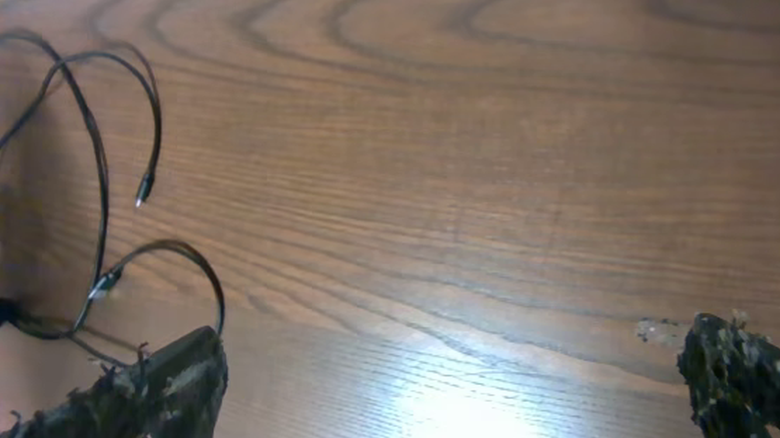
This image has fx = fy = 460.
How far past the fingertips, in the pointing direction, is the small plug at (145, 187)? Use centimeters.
32.1 cm.
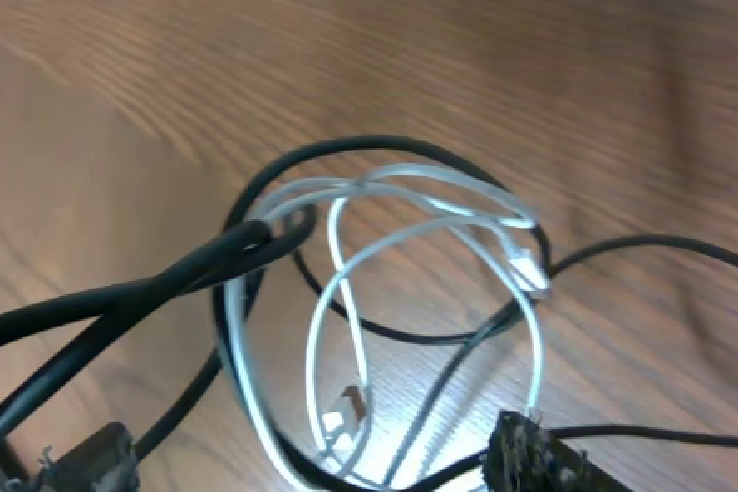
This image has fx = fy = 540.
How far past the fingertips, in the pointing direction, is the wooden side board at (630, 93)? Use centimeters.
20.8 cm.
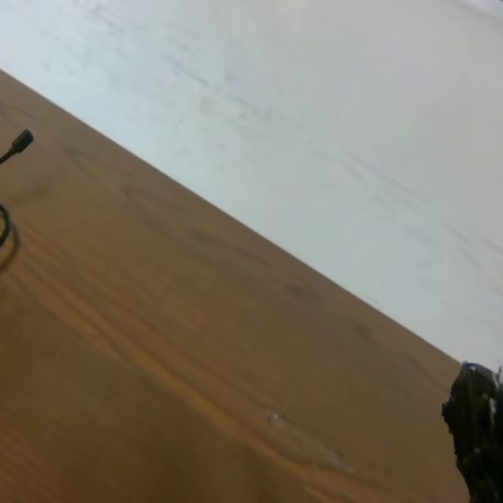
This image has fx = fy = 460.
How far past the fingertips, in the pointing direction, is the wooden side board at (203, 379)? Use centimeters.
20.7 cm.
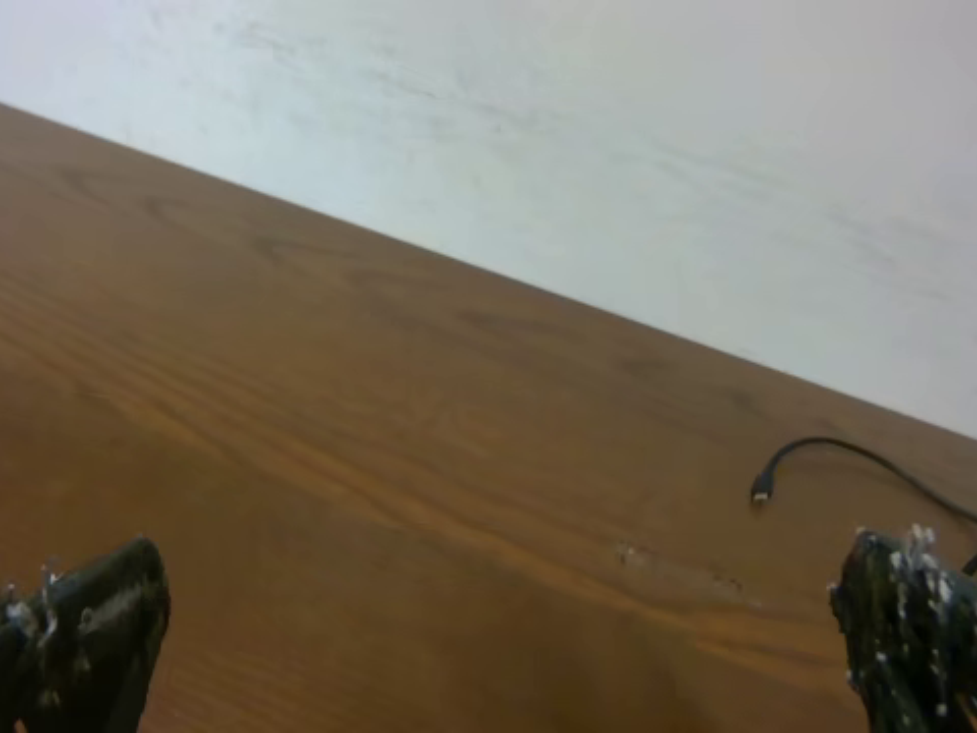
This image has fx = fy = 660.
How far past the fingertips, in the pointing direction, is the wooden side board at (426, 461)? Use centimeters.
25.3 cm.
